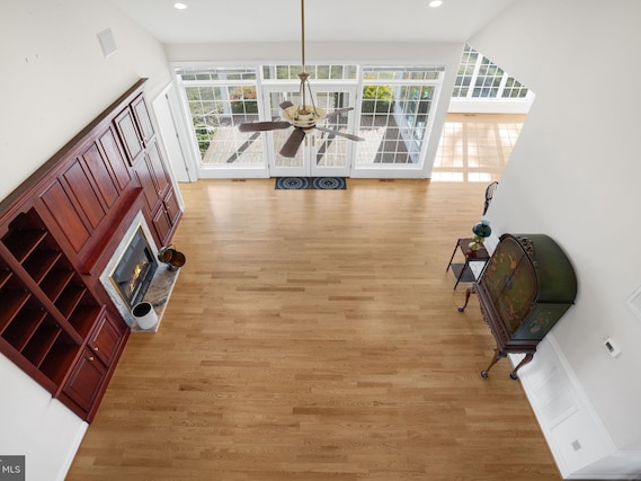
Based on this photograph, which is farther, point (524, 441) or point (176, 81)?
point (176, 81)

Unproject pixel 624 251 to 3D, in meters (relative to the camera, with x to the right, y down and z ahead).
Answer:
(2.25, 0.08, 2.62)

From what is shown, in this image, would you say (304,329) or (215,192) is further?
(215,192)

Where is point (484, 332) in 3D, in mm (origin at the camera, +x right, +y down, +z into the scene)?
(2027, 1144, 4295)

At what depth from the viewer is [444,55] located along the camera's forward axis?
5.51 m

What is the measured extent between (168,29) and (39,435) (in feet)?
16.7

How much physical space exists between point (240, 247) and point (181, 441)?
2.82 m

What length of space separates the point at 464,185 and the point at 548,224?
3393 millimetres

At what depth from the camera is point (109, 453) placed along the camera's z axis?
318 cm

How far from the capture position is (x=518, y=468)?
10.5 feet

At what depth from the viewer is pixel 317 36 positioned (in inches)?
202

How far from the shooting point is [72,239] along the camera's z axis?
315 cm

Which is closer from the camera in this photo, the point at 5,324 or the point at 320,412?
the point at 5,324

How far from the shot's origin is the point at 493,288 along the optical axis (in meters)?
3.74

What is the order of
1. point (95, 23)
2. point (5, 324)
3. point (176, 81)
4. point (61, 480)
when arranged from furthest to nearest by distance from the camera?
1. point (176, 81)
2. point (95, 23)
3. point (61, 480)
4. point (5, 324)

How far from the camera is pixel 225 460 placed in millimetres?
3174

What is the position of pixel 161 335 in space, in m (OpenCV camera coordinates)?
(-1.99, 1.18, 4.17)

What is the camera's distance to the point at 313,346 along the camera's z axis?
409cm

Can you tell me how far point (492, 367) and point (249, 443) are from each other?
279 cm

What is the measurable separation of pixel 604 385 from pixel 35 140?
5.13 m

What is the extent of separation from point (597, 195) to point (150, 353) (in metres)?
4.77

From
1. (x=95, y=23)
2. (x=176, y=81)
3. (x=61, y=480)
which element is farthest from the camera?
(x=176, y=81)

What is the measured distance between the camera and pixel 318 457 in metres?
3.21
